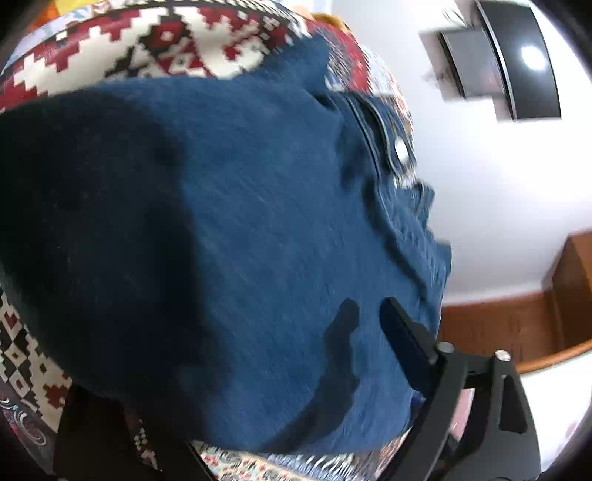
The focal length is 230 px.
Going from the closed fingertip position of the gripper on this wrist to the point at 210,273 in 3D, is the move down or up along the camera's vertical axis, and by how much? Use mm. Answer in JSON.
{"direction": "up", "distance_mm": 23}

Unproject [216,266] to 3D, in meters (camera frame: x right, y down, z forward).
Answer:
(-0.026, 0.009, 0.071)

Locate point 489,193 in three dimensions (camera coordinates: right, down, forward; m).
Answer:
(1.324, -0.308, 1.127)

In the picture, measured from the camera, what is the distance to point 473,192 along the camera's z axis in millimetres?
1193

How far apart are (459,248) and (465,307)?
0.748 m

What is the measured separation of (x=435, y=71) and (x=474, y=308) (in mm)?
2101

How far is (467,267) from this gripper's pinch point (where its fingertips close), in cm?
216.4

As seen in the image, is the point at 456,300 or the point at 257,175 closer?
the point at 257,175

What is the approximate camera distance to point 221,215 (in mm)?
74

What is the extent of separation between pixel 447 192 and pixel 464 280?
103.6 cm

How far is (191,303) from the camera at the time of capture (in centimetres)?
6.5

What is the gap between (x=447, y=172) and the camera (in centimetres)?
119.7

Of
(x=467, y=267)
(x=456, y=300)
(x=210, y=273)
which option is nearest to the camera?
(x=210, y=273)

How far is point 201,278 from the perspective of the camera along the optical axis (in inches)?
2.66

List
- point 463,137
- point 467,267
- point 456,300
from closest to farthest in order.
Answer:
point 463,137
point 467,267
point 456,300

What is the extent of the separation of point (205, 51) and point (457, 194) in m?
1.652

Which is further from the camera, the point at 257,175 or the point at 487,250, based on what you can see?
the point at 487,250

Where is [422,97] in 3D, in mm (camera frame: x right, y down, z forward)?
(702, -785, 954)

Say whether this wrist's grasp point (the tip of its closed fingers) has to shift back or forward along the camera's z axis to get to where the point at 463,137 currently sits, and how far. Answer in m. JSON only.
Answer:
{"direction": "forward", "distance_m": 0.859}

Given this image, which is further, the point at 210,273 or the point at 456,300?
the point at 456,300

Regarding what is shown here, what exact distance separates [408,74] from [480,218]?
1.129m

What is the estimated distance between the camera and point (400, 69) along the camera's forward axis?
0.890 meters

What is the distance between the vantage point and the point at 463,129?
962 millimetres

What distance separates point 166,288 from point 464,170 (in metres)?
1.608

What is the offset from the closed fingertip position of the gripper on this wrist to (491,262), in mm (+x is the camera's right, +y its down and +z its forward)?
(1736, 184, 1339)

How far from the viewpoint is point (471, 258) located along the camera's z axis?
1543mm

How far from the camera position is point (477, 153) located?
100.9 cm
